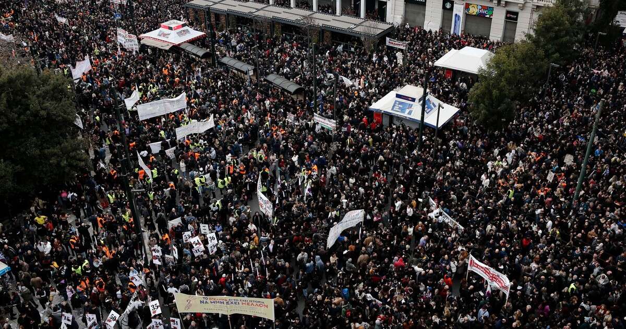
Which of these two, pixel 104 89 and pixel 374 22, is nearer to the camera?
pixel 104 89

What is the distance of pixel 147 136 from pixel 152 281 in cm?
1031

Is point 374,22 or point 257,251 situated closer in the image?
point 257,251

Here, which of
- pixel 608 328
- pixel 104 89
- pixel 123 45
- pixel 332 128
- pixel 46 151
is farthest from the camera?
pixel 123 45

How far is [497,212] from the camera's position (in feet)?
63.6

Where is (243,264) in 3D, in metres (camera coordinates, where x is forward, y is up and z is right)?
(17.64, -3.32, -2.31)

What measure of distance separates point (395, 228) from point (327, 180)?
5.01m

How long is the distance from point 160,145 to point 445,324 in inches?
609

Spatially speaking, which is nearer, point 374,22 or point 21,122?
point 21,122

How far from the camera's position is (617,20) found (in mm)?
37281

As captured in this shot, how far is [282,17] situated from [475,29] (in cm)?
1546

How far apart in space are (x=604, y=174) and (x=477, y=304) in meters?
9.24

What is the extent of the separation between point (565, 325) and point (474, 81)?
775 inches

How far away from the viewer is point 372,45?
118 ft

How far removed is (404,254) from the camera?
17.8 m

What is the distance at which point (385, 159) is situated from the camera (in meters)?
23.5

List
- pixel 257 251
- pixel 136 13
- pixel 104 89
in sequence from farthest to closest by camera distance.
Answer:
1. pixel 136 13
2. pixel 104 89
3. pixel 257 251

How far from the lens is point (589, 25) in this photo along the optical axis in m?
34.9

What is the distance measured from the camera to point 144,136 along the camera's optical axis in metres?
25.5

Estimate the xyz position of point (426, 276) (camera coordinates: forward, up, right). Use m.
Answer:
(16.45, -3.46, 3.51)

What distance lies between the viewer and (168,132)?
25781 millimetres

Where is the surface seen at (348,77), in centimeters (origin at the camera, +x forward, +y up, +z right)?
(3288, 537, 221)

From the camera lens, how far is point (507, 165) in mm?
22500
